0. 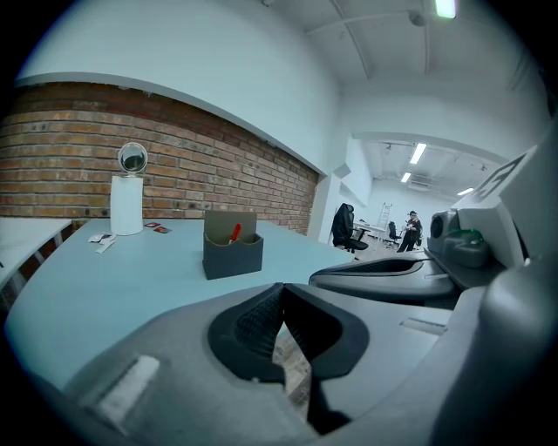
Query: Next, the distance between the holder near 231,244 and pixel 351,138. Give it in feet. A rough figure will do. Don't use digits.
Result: seven feet
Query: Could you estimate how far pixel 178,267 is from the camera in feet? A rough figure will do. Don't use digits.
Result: one foot
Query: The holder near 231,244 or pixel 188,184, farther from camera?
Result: pixel 188,184
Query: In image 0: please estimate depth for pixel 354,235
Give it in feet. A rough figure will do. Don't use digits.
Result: eight feet
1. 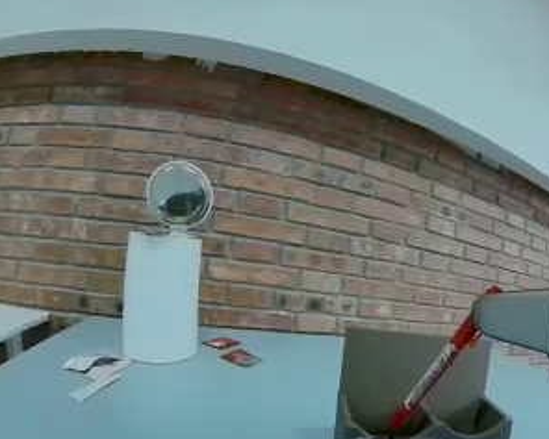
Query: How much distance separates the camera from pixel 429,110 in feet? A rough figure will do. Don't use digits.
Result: two feet
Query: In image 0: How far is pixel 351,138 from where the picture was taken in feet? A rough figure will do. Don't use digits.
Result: five feet
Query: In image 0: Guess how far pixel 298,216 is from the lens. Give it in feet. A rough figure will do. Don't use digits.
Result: five feet
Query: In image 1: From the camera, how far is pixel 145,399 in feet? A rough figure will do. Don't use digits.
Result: one foot
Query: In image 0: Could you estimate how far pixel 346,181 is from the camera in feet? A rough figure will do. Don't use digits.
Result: seven feet
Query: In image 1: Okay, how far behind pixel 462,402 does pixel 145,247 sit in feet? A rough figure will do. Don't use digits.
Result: one foot
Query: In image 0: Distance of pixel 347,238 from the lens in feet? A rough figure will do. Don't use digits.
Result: seven feet
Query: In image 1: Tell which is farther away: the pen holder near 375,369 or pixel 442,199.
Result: pixel 442,199
